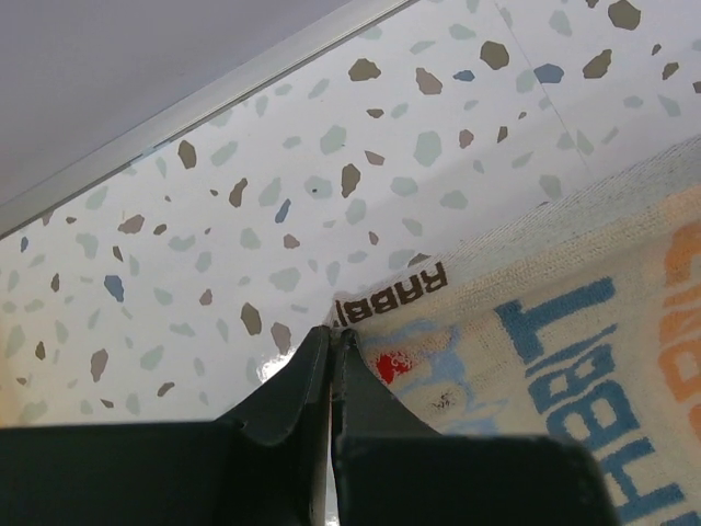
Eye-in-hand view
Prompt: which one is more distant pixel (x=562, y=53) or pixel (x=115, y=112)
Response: Pixel (x=115, y=112).

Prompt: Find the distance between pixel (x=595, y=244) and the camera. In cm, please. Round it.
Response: 14 centimetres.

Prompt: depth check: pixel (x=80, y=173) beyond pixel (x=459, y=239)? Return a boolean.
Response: True

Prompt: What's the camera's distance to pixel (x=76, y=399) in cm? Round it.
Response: 29 centimetres.

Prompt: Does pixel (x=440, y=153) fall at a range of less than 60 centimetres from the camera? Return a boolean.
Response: True

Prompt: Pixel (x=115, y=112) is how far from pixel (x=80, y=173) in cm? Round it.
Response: 6 centimetres.

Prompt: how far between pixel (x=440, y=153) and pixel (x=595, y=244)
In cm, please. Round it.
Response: 13 centimetres.

